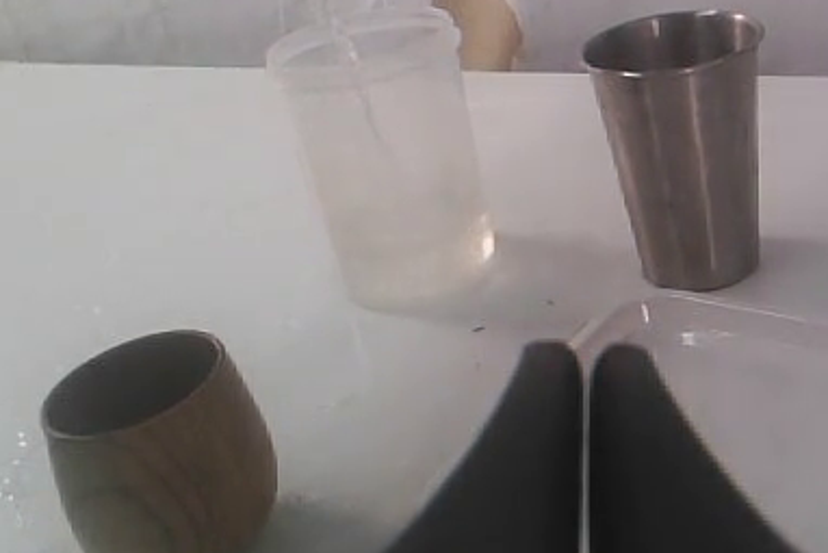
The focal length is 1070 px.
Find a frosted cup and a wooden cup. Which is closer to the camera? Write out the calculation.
Frosted cup: pixel (371, 83), depth ≈ 51.5 cm
Wooden cup: pixel (165, 467), depth ≈ 37.7 cm
Compare the depths: 37.7 < 51.5
Closer to the camera: wooden cup
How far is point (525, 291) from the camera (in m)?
0.57
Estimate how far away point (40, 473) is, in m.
0.50
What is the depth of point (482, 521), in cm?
8.1
